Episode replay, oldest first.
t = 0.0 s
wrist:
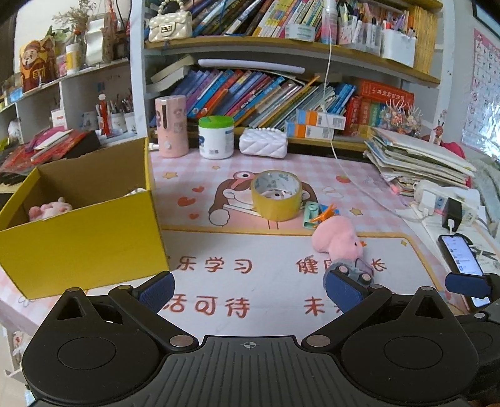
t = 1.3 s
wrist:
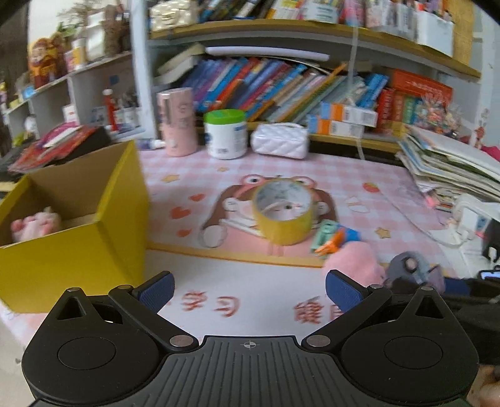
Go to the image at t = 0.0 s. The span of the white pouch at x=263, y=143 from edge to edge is 12.8 cm.
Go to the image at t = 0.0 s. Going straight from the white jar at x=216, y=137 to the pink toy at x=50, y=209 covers 41.8 cm.
